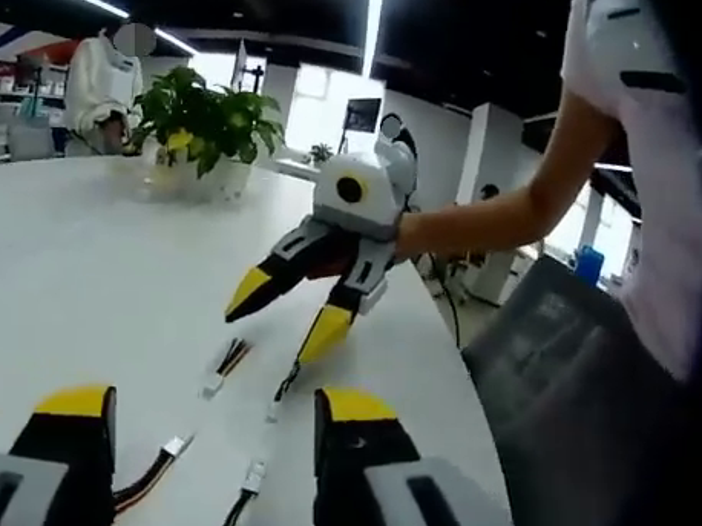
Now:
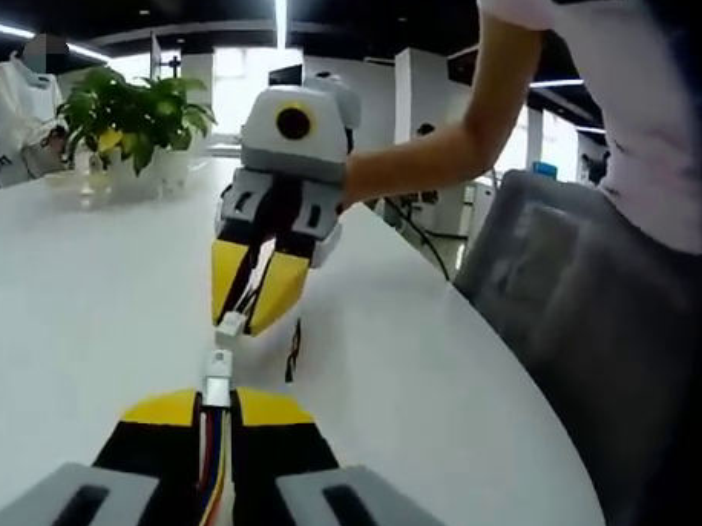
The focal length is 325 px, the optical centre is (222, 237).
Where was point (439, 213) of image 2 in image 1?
[482, 277]
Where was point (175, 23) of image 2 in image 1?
[266, 31]
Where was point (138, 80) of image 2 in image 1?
[218, 87]
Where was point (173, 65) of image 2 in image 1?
[256, 73]
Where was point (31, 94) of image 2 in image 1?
[112, 74]
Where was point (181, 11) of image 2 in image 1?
[273, 21]
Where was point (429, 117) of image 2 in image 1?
[495, 178]
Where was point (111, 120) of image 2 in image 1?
[184, 121]
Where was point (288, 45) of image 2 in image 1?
[372, 75]
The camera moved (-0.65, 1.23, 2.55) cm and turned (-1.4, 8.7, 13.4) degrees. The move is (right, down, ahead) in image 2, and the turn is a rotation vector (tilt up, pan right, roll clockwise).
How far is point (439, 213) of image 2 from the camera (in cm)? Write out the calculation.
Same point in image 1: (482, 277)
Lens distortion: too large to triangulate
Depth ≈ 320.9 cm
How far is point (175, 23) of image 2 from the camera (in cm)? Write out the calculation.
Same point in image 1: (266, 31)
Lens distortion: too large to triangulate
Depth ≈ 422.0 cm
